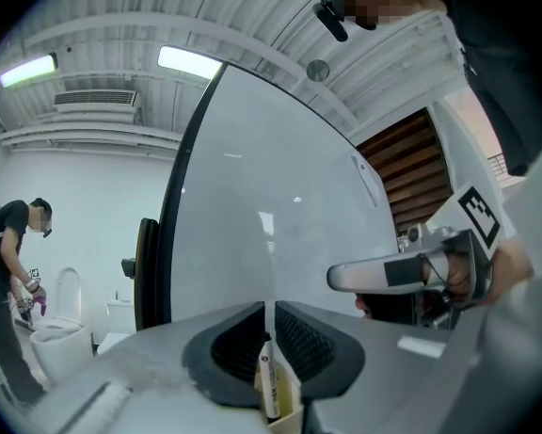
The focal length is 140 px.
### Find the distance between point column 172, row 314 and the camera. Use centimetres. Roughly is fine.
approx. 12 cm

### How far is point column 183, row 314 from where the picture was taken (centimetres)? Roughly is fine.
approx. 13 cm

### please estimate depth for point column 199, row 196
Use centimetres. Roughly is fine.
approx. 18 cm

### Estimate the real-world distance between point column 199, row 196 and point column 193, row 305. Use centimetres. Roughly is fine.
approx. 14 cm

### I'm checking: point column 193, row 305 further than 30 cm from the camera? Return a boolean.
false

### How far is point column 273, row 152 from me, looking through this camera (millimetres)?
approx. 293 mm

